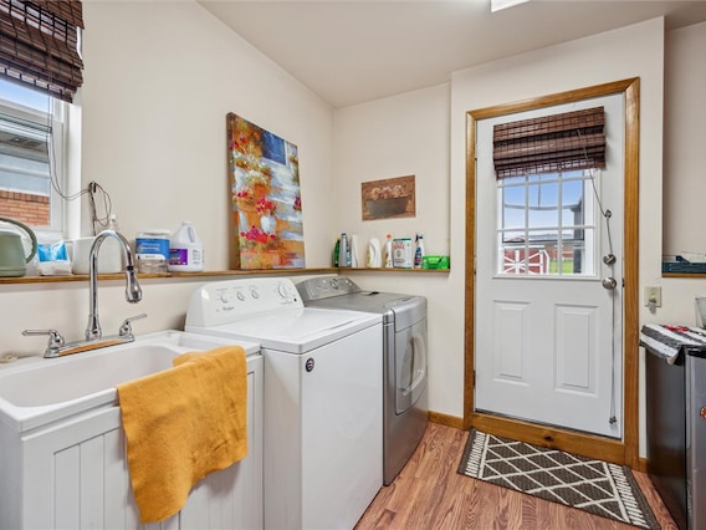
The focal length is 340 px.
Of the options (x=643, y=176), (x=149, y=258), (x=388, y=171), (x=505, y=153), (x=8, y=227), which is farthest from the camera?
(x=388, y=171)

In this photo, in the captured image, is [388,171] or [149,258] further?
[388,171]

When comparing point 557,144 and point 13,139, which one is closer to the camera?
point 13,139

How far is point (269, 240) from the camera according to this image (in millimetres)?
2127

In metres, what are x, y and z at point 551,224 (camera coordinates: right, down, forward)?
(1.26, -0.26, 2.14)

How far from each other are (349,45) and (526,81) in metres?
1.14

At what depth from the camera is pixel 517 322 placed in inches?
87.4

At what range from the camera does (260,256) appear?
80.4 inches

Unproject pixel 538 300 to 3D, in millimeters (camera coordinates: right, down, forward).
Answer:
(1194, 227, 2163)

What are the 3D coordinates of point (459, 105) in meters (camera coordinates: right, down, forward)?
(0.74, -1.11, 2.35)

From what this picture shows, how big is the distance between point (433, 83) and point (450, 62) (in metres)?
0.27

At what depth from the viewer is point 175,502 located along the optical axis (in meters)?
0.88

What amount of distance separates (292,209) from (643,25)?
2.29 metres

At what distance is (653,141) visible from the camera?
1846 millimetres

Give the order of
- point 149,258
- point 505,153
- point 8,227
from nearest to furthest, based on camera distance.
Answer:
point 8,227
point 149,258
point 505,153

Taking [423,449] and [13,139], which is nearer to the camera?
[13,139]

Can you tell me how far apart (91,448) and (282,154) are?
1915mm

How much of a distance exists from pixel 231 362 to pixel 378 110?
2381 mm

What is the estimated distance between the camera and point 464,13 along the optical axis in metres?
1.81

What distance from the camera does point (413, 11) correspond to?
180 cm

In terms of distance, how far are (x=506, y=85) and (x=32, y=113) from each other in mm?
2482

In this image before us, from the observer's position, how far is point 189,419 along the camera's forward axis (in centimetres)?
95

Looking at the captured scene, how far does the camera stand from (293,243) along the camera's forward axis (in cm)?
234
